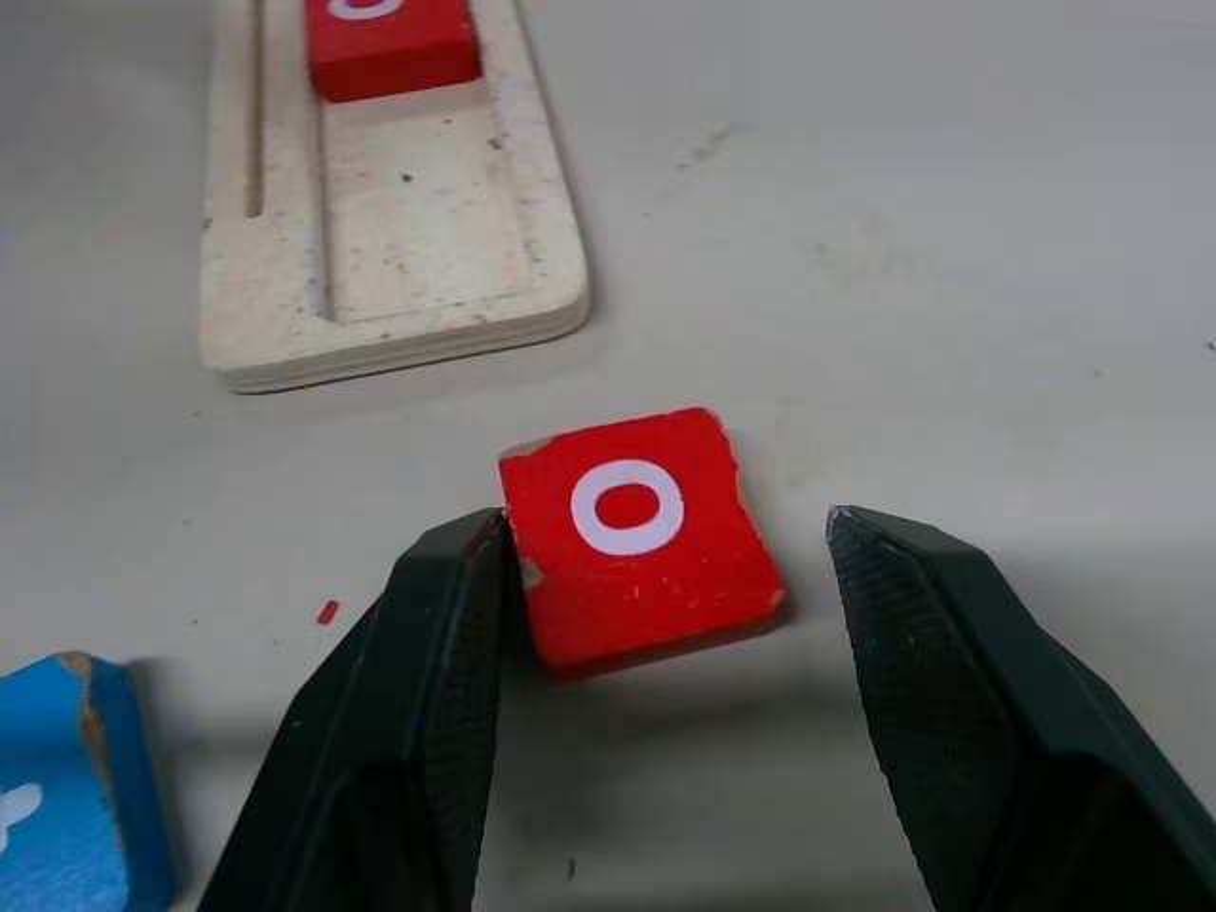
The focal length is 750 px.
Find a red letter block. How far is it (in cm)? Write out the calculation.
Location: (373, 48)
Endpoints: (308, 52), (475, 41)
Apparent size = sqrt((475 - 308)^2 + (52 - 41)^2) = 167 px
Real size: about 3.0 cm
Depth = focal length * real size / apparent size = 750 * 3.0 / 167 = 13.5 cm
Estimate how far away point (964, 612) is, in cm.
7.1
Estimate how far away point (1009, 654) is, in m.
0.066
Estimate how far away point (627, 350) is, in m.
0.112
